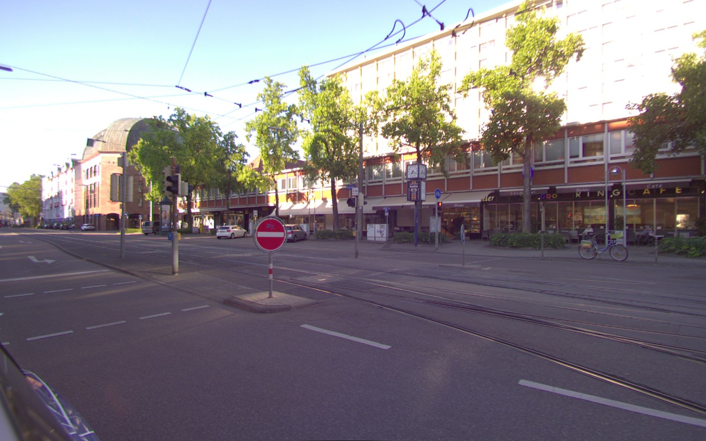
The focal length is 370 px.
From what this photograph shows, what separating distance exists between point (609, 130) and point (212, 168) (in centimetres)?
4872

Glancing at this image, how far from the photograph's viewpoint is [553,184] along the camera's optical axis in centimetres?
2540

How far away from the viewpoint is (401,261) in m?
16.5

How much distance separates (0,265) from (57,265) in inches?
120

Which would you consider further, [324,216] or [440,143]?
[324,216]

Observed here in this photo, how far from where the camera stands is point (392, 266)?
42.9 feet

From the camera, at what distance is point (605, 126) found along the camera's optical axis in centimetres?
2332

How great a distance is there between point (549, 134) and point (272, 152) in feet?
90.6

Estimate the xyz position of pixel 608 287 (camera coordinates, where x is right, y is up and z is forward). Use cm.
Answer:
(620, -159, 873)

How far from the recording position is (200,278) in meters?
10.1

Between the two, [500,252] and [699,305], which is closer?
[699,305]

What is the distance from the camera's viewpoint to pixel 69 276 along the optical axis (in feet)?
36.9

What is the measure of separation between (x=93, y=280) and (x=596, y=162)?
2747cm

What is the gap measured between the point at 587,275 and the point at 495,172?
2473 cm

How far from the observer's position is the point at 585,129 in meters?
24.1

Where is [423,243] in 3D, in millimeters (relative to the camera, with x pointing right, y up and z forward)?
(5434, -1700, 26450)

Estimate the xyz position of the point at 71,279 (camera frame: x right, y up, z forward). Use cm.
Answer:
(-810, -170, 1075)

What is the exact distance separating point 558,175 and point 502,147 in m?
4.62

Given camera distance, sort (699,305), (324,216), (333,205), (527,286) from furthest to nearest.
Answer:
1. (324,216)
2. (333,205)
3. (527,286)
4. (699,305)

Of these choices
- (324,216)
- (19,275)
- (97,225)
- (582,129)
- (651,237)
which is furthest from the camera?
(97,225)

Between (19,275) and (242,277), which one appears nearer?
(242,277)

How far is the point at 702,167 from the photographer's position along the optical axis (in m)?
20.3

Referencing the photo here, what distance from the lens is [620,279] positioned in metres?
10.2
